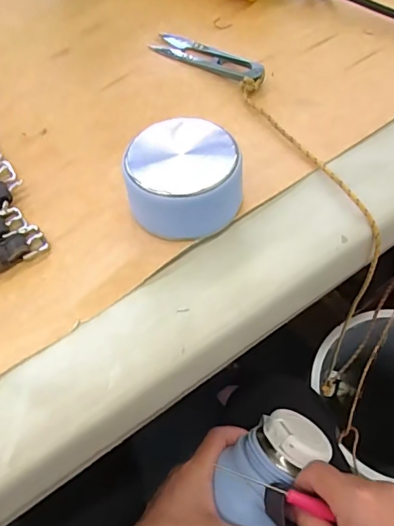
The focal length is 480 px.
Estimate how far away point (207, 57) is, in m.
0.37
